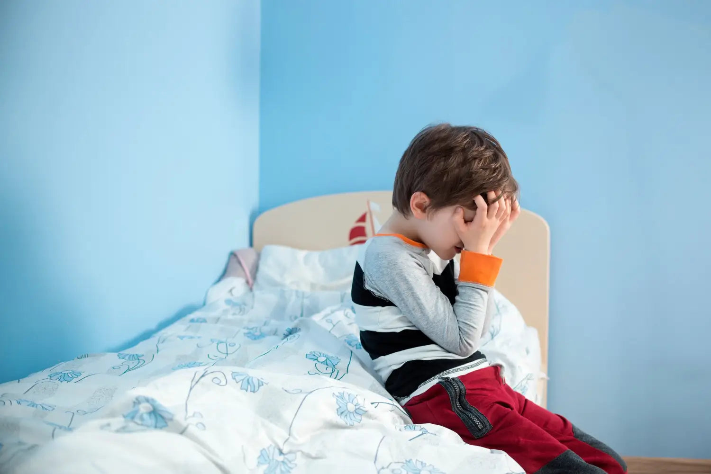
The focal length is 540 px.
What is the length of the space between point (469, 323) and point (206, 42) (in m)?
1.27

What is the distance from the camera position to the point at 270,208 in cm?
215

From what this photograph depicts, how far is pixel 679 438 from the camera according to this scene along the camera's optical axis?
1.82 metres

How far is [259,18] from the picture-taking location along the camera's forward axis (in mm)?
2100

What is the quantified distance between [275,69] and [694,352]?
181cm

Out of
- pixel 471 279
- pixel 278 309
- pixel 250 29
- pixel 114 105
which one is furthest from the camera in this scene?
pixel 250 29

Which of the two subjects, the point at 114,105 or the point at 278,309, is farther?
the point at 278,309

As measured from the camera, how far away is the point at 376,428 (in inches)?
30.6

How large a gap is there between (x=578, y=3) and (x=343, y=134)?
0.94m

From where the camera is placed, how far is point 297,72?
210 centimetres

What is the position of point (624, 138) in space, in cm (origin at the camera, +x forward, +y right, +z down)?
(183, 91, -33)

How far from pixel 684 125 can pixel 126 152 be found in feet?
5.63

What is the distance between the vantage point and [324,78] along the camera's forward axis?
207 centimetres

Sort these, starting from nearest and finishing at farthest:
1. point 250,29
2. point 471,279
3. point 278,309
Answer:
point 471,279 → point 278,309 → point 250,29

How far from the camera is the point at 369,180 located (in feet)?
6.73

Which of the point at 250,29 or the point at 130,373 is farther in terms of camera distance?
the point at 250,29

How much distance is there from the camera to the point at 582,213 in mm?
1866

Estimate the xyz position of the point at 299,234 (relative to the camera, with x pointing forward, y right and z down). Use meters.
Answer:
(2.01, -0.21, -0.01)

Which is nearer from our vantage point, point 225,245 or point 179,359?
point 179,359

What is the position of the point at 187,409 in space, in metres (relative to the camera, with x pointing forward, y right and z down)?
(0.65, -0.20, 0.21)

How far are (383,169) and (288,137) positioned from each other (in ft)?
1.31

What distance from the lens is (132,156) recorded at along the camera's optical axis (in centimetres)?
129

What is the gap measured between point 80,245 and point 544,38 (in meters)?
1.62
